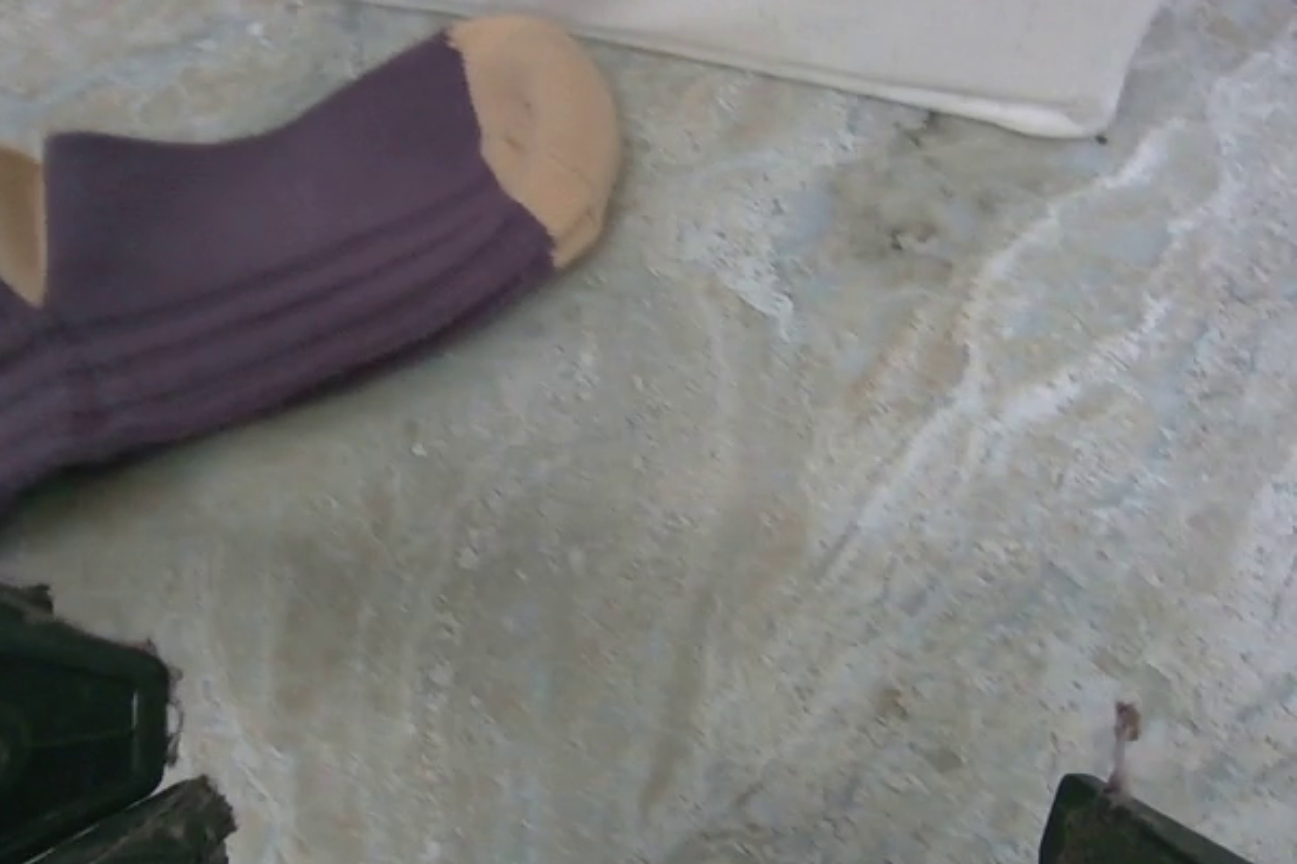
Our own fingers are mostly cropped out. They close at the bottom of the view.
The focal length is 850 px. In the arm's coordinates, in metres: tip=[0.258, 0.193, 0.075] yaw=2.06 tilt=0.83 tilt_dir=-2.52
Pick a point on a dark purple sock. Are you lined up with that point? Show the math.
Dark purple sock: at (242, 259)
Where the gripper would land if lowered vertically: (682, 831)
Offset right in the image ≈ -0.102 m
Offset up in the image ≈ 0.128 m
Image right, in the arm's axes = (cos(yaw), sin(yaw)) = (cos(2.06), sin(2.06)) = (-0.470, 0.883)
Image up, in the arm's axes = (-sin(yaw), cos(yaw)) = (-0.883, -0.470)
Move = offset right * image right + offset up * image up = -0.102 * (-0.470, 0.883) + 0.128 * (-0.883, -0.470) = (-0.065, -0.150) m
Goal = tip + move = (0.258, 0.193) + (-0.065, -0.150) = (0.193, 0.043) m
Distance to move = sqrt((-0.065)^2 + (-0.150)^2) = 0.163 m
Lined up (within 0.02 m)? 0.163 >= 0.02, so no
